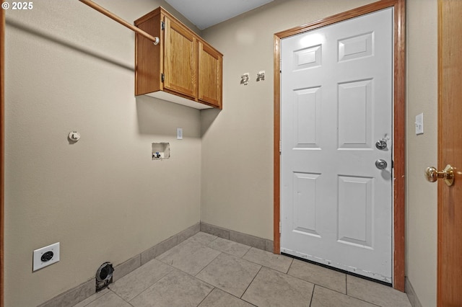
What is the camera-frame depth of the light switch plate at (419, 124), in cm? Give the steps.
Edge pixels: (419, 113), (419, 134)
Physical size parallel to the image plane ≈ 13.0 cm
Apparent size = 134 - 113 = 21 px
Focal length ≈ 190 px
Depth = focal length * physical size / apparent size = 190 * 13.0 / 21 = 117.6 cm
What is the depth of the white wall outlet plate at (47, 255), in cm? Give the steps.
Edge pixels: (59, 242), (32, 271)
Physical size parallel to the image plane ≈ 24.6 cm
Apparent size = sqrt((59 - 32)^2 + (271 - 242)^2) = 40 px
Depth = focal length * physical size / apparent size = 190 * 24.6 / 40 = 116.8 cm
